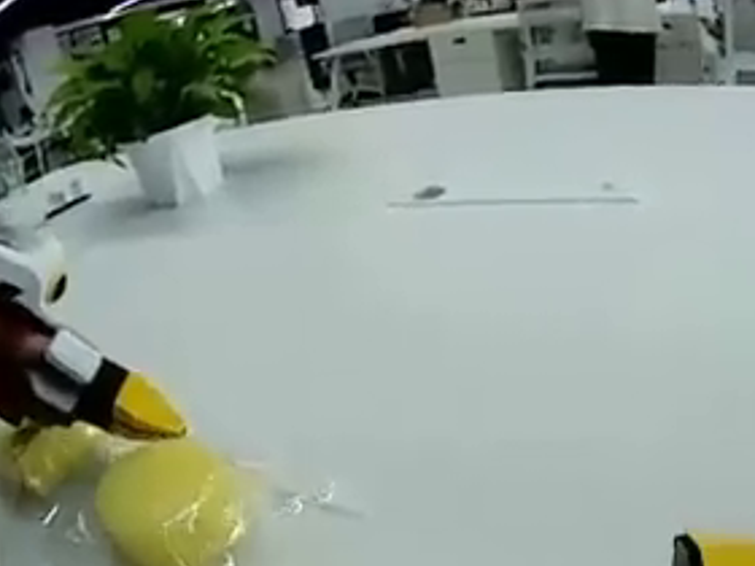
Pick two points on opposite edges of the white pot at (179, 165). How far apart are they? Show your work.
True span ≈ 13.5 cm
Edge pixels: (139, 178), (216, 153)
Span in the image = √((216 - 139)² + (178 - 153)²) = 81 px
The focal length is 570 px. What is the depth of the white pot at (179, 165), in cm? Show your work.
Depth = focal length · true span / span in the image = 570 · 13.5 / 81 = 95.0 cm
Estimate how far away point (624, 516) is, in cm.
23.5
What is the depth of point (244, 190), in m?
0.888
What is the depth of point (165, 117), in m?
0.827
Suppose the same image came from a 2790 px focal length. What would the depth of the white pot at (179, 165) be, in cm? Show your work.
Depth = focal length · true span / span in the image = 2790 · 13.5 / 81 = 465.0 cm
